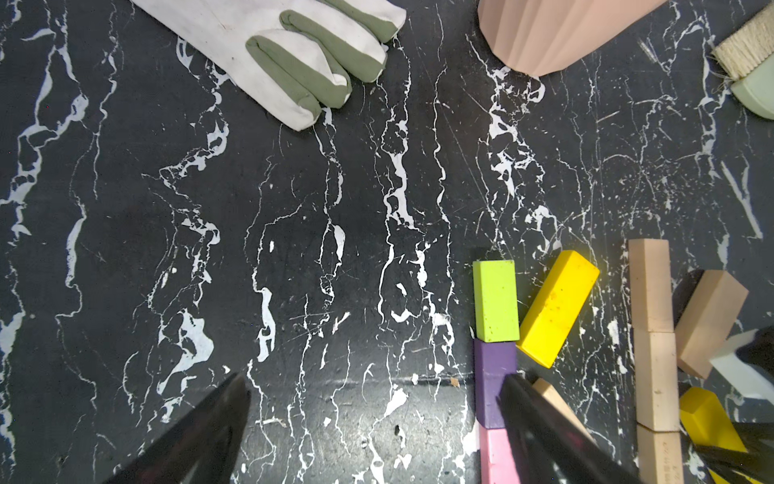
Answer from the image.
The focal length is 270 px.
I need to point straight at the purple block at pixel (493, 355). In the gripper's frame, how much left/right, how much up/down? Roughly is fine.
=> right: 4 inches, down: 3 inches
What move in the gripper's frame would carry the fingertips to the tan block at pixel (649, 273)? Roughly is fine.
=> right: 9 inches, down: 2 inches, forward: 5 inches
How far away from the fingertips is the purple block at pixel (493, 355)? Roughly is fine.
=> 6 inches
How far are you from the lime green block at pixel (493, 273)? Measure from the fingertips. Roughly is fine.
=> 6 inches
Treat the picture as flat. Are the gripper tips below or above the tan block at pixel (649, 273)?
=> below
